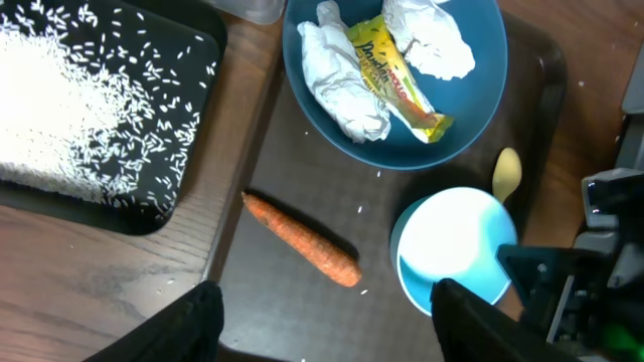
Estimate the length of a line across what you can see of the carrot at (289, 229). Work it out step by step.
Real size ≈ 13.1 cm
Endpoints: (241, 193), (358, 281)
Size in the image = √((358 - 241)² + (281 - 193)²) = 146 px
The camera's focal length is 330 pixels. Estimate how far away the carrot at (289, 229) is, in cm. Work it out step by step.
Distance = focal length × real size / size in the image = 330 × 13.1 / 146 = 29.6 cm
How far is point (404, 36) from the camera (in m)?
0.291
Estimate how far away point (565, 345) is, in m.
0.216
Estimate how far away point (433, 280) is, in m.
0.334
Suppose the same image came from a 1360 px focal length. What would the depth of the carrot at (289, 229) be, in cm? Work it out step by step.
Distance = focal length × real size / size in the image = 1360 × 13.1 / 146 = 122.0 cm
